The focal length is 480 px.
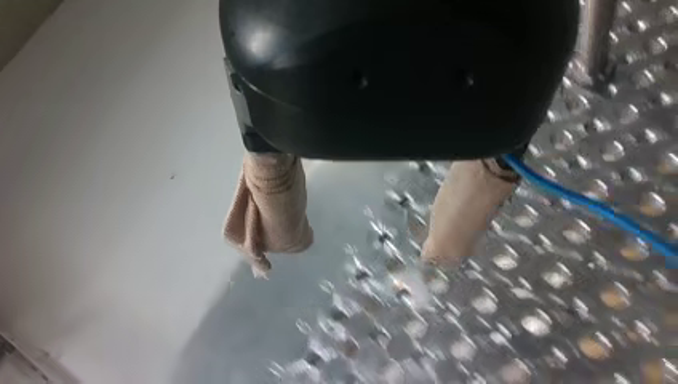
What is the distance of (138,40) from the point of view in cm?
171.1

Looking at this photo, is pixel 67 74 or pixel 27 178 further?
pixel 67 74

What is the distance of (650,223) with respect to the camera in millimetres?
183

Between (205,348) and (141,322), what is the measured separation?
1014mm

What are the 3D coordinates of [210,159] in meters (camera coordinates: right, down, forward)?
(-0.358, -0.128, 1.298)

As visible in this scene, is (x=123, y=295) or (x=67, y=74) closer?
(x=123, y=295)

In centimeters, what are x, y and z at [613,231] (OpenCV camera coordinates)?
(10.2, 0.9, 18.6)

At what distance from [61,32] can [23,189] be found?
0.781 metres

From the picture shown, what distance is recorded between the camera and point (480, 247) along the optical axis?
20.0cm

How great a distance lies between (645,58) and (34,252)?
5.038 feet

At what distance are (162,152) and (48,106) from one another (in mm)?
648

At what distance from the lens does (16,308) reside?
1279 millimetres

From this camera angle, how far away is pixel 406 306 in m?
0.198

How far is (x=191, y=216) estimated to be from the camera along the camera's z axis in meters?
1.230

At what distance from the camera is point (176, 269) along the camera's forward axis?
116.8cm

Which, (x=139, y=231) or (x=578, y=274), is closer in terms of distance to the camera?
(x=578, y=274)

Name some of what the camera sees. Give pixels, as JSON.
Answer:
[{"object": "blue cable", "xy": [595, 210]}]

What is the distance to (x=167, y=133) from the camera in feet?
4.621
